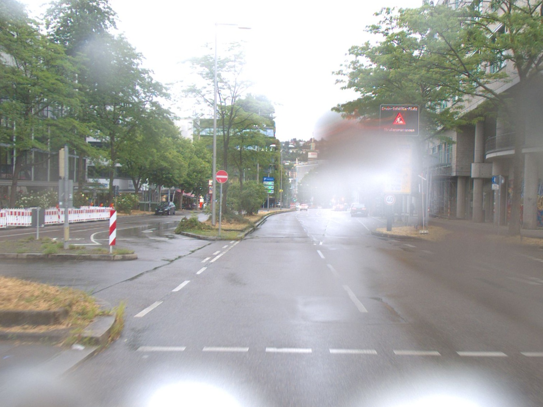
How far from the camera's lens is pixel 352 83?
35.6m

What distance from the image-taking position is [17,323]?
6.71 m

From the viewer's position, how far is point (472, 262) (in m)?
16.9

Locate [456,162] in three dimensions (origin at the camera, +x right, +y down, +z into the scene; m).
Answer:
(17.83, -3.74, 55.26)

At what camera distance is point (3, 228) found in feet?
117

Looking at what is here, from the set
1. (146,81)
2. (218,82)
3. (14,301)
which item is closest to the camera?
(14,301)

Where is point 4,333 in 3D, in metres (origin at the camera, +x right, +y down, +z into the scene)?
(-2.91, 1.35, 6.49)

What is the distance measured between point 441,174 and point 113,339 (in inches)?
2120

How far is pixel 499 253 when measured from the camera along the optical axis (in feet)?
65.7

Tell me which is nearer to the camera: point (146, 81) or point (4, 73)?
point (4, 73)

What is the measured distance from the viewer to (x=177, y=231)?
31.9m

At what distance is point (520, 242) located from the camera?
2311 centimetres

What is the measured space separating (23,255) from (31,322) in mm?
11136

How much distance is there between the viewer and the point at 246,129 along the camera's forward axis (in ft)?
138

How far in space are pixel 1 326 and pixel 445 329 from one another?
17.4 ft

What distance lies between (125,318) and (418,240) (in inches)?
805

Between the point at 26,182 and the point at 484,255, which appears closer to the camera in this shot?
the point at 484,255

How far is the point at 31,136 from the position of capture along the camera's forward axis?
3578 centimetres

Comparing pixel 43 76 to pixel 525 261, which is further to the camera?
pixel 43 76

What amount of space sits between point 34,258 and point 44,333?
11336 millimetres

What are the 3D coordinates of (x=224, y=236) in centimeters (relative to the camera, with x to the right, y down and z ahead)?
(-219, 147, 2717)

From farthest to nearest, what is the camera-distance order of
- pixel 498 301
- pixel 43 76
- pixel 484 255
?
pixel 43 76, pixel 484 255, pixel 498 301

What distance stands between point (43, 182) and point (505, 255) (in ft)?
157
